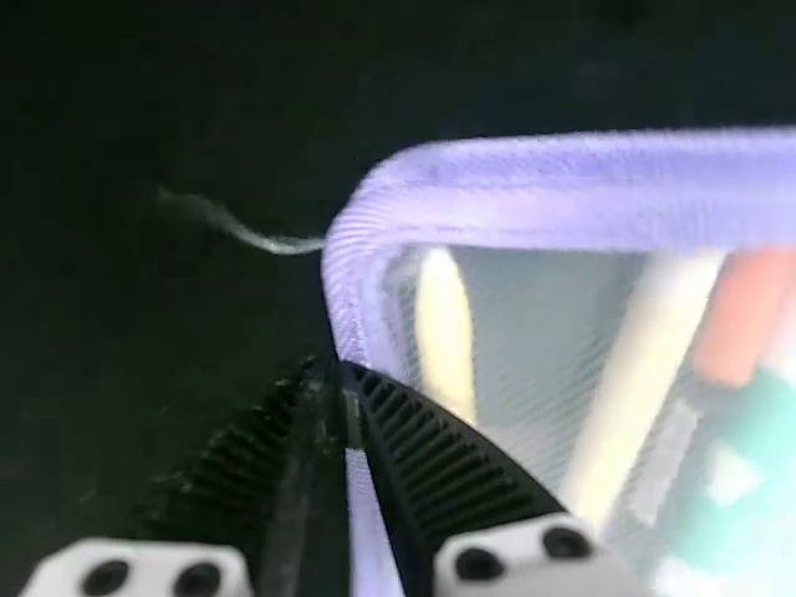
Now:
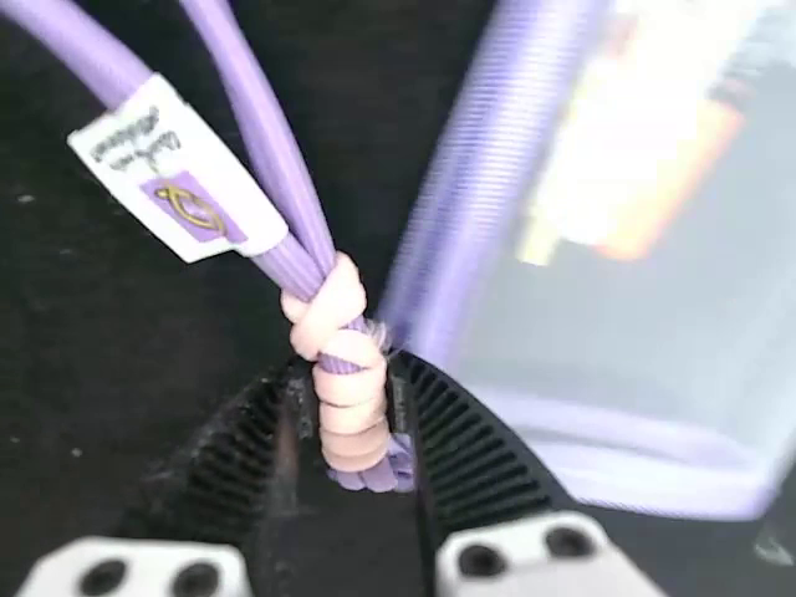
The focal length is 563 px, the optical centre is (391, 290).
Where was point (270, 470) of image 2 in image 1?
on the gripper
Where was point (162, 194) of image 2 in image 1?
out of view
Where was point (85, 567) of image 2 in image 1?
on the gripper
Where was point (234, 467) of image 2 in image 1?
on the gripper
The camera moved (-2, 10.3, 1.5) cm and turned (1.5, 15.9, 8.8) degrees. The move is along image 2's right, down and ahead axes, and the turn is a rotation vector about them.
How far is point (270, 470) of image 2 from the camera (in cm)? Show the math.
Match in image 1: it moves with the camera, so can't triangulate
Estimated depth ≈ 9.5 cm
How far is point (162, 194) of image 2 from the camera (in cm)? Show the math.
Match in image 1: out of view, so can't triangulate
Estimated depth ≈ 9.4 cm
